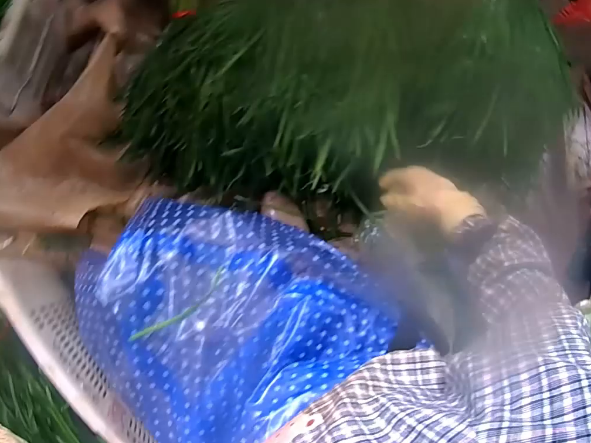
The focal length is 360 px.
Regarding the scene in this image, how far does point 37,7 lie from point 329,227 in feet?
2.433

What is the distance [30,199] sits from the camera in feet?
1.837

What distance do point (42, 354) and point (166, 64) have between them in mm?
612

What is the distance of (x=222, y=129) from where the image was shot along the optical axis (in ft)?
2.120

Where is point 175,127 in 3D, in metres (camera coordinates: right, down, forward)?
(-0.232, -0.178, 0.653)

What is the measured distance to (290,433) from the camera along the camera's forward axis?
239 millimetres

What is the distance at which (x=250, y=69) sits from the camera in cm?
62.2

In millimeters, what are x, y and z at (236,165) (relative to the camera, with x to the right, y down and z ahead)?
(-111, -104, 664)

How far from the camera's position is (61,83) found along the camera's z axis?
0.577 meters

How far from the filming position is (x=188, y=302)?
37.0 centimetres

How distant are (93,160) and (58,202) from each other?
4.56 inches

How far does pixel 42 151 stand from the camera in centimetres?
57.7

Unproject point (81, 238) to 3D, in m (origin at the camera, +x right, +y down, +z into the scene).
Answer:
(-0.446, 0.052, 0.667)

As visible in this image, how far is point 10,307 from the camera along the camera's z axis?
33.2 cm

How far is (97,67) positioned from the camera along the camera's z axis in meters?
0.568

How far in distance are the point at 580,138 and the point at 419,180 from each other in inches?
51.63
